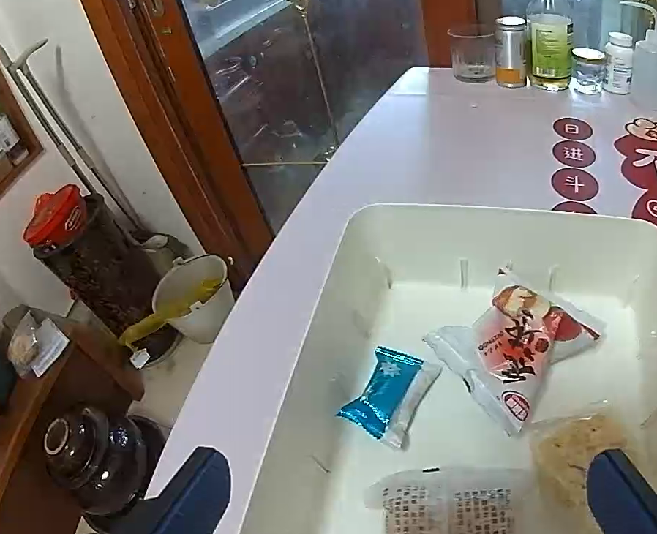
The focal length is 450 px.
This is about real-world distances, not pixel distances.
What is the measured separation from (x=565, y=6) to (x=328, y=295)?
1.951 feet

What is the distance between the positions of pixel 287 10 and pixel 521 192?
0.663 metres

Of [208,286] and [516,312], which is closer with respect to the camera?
[516,312]

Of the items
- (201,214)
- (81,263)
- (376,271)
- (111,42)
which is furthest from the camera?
(201,214)

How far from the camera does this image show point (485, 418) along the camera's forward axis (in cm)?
29.5

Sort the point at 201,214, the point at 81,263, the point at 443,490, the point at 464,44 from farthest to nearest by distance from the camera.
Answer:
the point at 201,214, the point at 81,263, the point at 464,44, the point at 443,490

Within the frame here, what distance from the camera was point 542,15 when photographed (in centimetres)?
55.6

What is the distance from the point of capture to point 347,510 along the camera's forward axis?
27.7cm

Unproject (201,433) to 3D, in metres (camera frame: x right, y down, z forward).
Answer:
(-0.112, 0.136, 0.354)

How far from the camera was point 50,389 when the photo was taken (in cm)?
101.8

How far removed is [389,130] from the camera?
0.612 metres

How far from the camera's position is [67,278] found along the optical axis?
1155 mm

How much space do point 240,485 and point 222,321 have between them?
1.117 meters

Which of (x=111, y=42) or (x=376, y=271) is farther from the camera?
(x=111, y=42)

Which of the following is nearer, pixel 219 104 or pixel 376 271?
pixel 376 271

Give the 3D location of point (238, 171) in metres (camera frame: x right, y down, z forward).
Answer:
(-0.253, -0.267, 1.224)

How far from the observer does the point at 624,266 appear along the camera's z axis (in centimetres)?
30.3

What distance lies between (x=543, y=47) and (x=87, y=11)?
102.4cm

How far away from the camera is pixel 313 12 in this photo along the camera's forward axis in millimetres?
817

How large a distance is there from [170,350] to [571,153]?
4.210ft

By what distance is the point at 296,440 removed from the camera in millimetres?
262

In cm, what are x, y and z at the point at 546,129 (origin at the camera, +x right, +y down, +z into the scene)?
(28.3, -19.5, 53.9)

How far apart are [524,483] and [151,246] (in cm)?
140.4
